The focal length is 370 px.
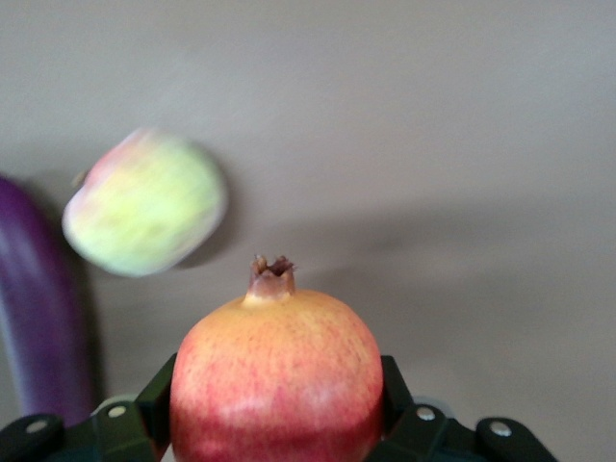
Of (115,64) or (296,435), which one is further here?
(115,64)

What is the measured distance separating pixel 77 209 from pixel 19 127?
0.354 feet

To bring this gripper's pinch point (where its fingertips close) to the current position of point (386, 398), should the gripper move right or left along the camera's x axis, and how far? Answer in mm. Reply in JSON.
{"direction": "right", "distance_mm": 36}

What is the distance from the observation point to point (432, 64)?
0.767 feet

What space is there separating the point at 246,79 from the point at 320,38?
0.052 m

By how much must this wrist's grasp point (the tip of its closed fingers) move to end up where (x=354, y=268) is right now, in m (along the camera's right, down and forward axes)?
(0.041, -0.036, 0.089)

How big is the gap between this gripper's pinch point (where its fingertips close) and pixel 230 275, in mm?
103

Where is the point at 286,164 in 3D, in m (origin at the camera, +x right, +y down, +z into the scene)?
(-0.016, -0.044, 0.242)

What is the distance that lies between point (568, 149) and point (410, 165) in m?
0.105

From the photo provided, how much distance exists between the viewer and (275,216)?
0.810 feet

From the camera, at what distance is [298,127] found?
23.8cm

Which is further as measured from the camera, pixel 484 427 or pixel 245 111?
pixel 245 111

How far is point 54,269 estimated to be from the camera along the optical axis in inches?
8.74

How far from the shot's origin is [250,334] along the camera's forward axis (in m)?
0.113

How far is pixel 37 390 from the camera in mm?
221

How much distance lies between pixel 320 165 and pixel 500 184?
0.397ft

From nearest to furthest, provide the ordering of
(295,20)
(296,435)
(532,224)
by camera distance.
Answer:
(296,435) < (295,20) < (532,224)

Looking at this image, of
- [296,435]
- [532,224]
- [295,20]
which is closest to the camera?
[296,435]

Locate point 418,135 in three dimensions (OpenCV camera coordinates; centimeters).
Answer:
(7.0, -6.3, 24.0)

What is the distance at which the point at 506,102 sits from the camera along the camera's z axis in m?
0.238

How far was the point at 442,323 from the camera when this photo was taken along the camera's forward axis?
0.260 m

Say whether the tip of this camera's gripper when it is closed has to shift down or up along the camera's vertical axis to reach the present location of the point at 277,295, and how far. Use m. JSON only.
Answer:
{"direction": "up", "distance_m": 0.038}

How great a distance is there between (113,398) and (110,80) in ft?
0.715

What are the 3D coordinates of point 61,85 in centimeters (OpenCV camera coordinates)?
(-15.7, -9.3, 23.2)

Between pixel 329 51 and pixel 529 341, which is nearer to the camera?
pixel 329 51

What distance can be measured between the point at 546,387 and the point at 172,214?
0.281 m

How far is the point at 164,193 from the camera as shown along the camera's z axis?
7.02 inches
